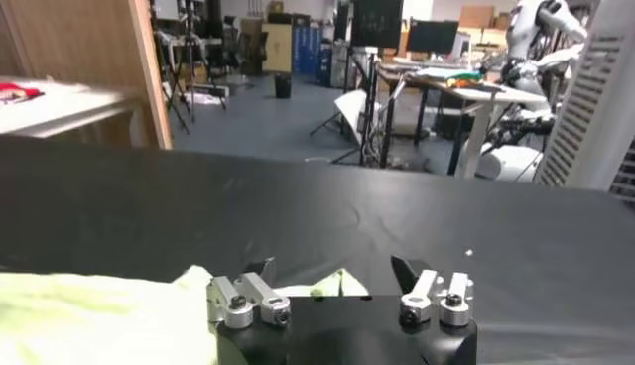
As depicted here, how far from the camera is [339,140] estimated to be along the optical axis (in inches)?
131.77

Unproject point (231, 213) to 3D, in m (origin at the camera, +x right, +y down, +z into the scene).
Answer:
(-0.108, 0.032, 0.405)

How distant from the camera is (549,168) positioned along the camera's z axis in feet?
3.81

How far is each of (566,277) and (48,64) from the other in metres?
1.76

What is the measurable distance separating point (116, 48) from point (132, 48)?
0.203 feet

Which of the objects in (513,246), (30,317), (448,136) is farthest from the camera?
(448,136)

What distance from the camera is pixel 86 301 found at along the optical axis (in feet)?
0.83

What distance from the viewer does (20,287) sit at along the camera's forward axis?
0.26m

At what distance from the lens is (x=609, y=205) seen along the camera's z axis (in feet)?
1.56

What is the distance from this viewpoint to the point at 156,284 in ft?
0.92

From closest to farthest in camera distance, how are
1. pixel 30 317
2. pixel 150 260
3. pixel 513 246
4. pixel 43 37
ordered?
pixel 30 317, pixel 150 260, pixel 513 246, pixel 43 37

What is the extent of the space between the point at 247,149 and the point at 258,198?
263.2 cm

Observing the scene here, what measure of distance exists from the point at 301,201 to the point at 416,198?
0.538 ft

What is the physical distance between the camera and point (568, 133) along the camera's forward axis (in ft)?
3.49

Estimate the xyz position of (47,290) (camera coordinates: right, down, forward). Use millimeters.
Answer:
(-218, 82, 260)

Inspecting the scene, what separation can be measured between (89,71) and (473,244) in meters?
1.59

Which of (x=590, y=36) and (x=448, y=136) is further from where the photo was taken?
(x=448, y=136)

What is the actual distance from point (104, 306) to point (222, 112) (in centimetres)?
415.6

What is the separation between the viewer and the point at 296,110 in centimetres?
444.2

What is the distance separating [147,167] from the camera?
20.36 inches

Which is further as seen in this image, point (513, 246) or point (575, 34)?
point (575, 34)

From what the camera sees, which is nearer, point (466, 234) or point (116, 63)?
point (466, 234)

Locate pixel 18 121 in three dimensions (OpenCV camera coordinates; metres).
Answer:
(-0.687, -0.152, 0.739)
